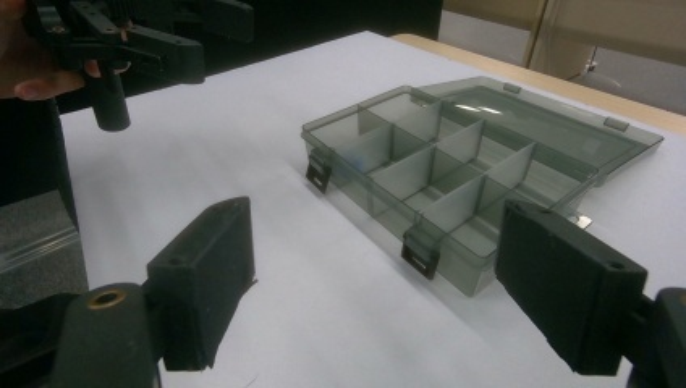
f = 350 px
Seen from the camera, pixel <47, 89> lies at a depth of 23.1 centimeters.
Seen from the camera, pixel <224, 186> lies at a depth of 32.1 centimeters.
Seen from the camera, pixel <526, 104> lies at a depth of 39.7 centimeters.
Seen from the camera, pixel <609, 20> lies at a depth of 125.0 centimeters.
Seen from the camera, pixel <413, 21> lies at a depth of 116.9 centimeters.
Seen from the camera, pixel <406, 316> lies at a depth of 21.4 centimeters.
